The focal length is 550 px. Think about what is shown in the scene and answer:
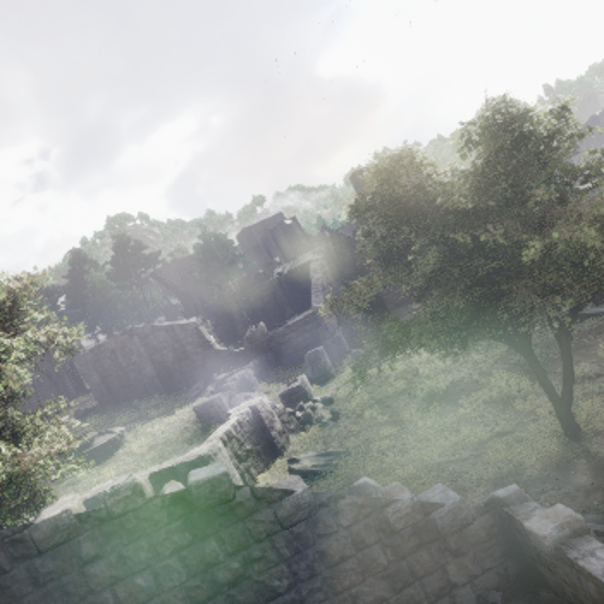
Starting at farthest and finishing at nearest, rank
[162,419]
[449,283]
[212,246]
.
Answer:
[212,246] > [162,419] > [449,283]

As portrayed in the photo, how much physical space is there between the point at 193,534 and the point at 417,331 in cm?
892

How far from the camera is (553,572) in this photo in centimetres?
912

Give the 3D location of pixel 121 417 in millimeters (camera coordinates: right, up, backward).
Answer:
(-12903, -8267, -38298)

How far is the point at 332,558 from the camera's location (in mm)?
9275

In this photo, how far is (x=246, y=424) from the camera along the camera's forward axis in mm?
21950

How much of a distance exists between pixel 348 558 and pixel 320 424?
14988 millimetres

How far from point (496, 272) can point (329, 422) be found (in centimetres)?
1245

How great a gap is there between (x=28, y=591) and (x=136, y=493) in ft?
7.19

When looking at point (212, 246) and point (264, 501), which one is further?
point (212, 246)

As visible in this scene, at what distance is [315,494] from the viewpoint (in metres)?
9.29

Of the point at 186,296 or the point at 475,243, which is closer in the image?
the point at 475,243

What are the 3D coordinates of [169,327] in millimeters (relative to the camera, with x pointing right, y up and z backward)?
(-10067, -2048, -40897)

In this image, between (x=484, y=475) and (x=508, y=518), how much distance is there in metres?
5.97

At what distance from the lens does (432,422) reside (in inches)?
831

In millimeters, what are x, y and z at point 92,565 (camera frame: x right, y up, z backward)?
(-3355, -4202, -8517)

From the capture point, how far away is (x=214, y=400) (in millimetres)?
29460

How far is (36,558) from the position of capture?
27.5 ft

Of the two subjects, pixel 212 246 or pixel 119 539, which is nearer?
pixel 119 539

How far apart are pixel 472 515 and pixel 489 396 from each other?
40.5ft

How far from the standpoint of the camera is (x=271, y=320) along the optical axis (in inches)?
1921

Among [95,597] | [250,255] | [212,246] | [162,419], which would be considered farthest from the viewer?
[250,255]

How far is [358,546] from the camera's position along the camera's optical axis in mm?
9384
